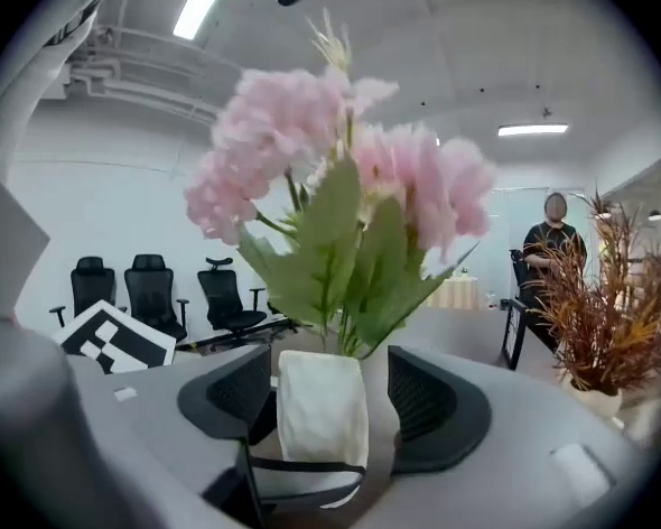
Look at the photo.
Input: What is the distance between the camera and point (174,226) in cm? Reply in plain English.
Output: Around 150 cm.
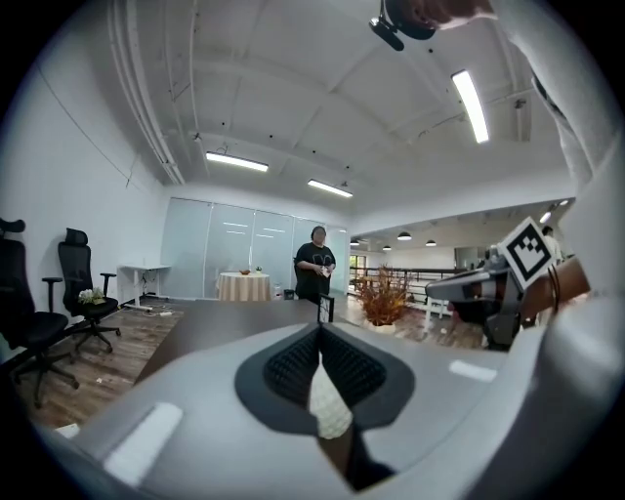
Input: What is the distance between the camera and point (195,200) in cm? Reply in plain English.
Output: Around 283 cm.
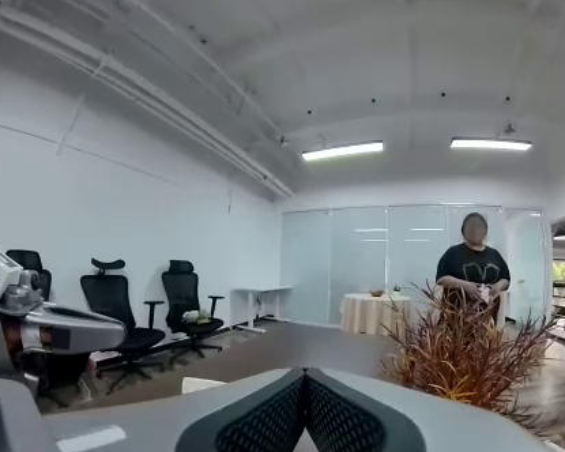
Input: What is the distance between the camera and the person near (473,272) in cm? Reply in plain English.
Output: Around 112 cm.
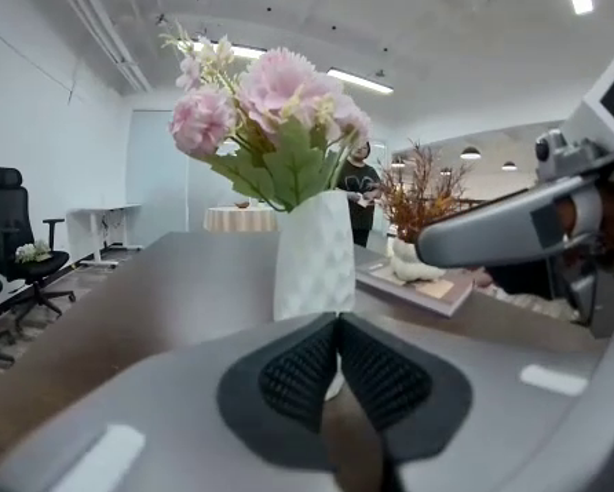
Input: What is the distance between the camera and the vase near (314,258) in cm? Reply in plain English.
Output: Around 15 cm.
